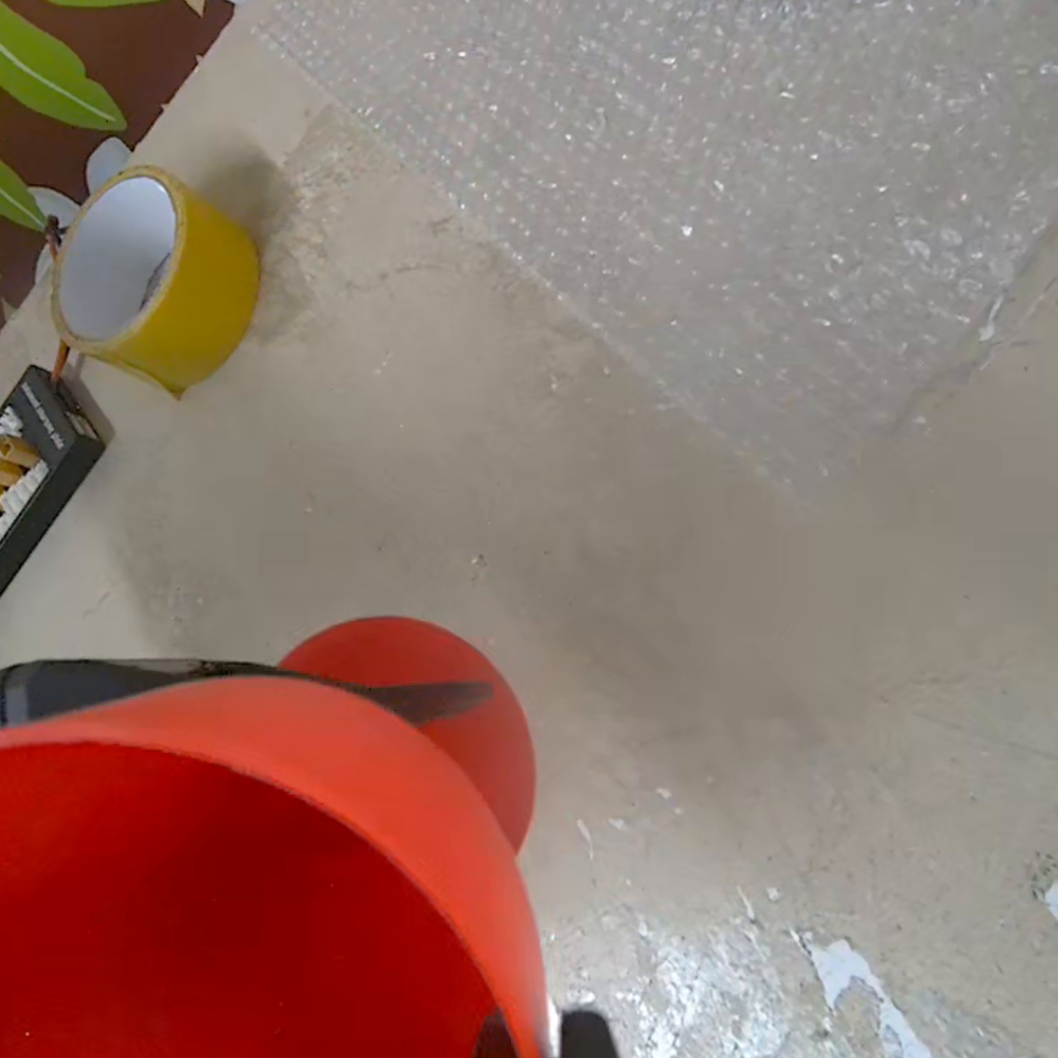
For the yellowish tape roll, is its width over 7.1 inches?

No

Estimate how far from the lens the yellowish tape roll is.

17.3 inches

